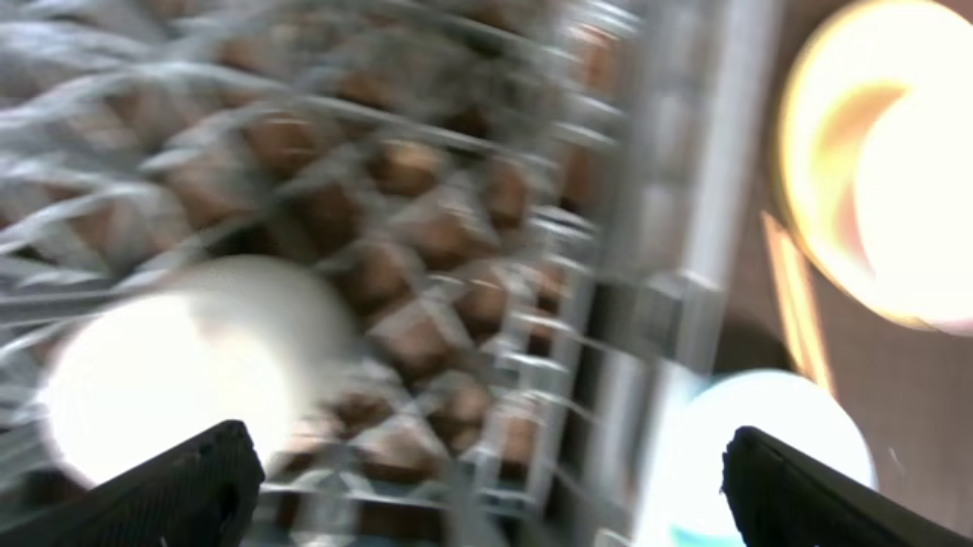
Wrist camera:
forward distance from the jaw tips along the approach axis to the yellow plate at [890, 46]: 248 millimetres.
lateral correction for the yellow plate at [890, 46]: Right.
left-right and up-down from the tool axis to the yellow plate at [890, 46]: 235 millimetres to the right, 66 millimetres up.
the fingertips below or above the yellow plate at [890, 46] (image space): Below.
